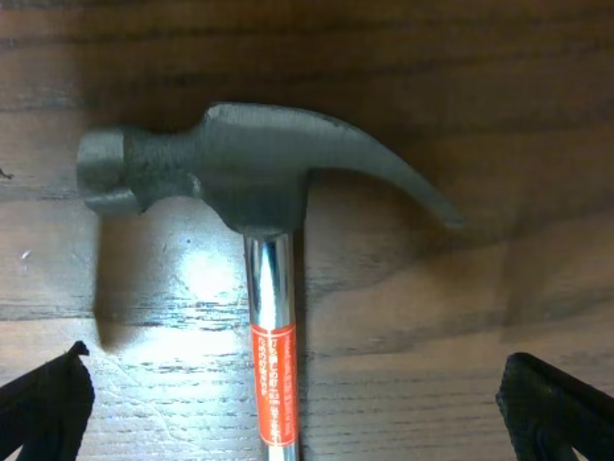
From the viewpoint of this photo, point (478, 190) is 9 centimeters away.
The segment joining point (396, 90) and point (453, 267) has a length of 4 centimeters.
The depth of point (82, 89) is 8 centimeters.
